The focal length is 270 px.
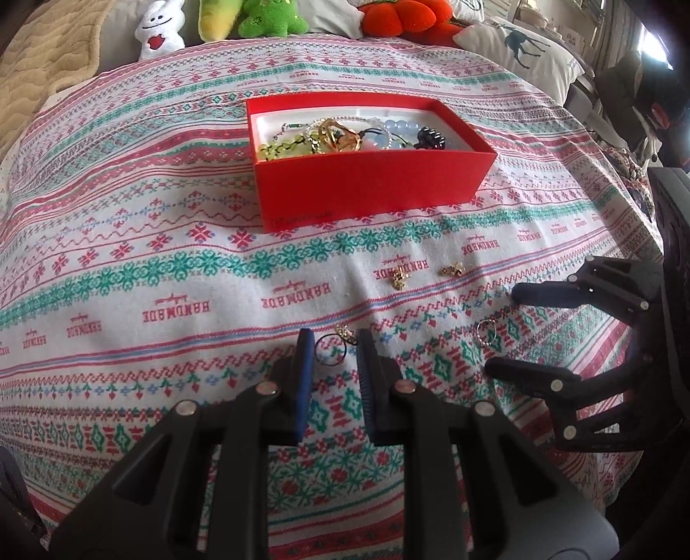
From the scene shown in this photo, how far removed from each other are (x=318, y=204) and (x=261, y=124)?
0.257ft

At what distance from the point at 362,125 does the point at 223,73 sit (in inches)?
10.41

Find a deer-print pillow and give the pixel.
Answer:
(523,49)

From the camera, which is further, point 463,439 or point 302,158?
point 302,158

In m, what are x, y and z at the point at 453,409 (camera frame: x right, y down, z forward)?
(0.038, 0.043, 0.069)

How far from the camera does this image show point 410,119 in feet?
0.649

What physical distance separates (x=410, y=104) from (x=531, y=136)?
0.989 ft

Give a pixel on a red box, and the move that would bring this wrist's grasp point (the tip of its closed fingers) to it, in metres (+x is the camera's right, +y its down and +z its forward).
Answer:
(375, 185), offset (0.027, -0.089, 0.028)

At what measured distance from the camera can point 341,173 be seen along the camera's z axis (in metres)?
0.143

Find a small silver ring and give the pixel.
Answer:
(484, 333)

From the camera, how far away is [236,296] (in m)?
0.133

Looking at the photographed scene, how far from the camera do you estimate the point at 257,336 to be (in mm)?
125

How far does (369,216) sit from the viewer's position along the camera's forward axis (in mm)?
184

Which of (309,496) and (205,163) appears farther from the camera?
(205,163)

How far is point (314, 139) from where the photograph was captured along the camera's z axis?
0.526 feet

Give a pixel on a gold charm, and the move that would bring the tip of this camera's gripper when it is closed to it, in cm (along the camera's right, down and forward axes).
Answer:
(345, 333), offset (0.7, -0.2, 0.7)

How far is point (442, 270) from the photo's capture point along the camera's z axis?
0.166 metres

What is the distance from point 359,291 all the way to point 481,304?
83 mm

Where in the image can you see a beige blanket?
[34,73]

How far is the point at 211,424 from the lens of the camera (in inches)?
2.48

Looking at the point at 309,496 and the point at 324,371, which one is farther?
the point at 324,371

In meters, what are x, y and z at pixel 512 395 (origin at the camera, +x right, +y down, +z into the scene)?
(0.107, 0.074, 0.119)
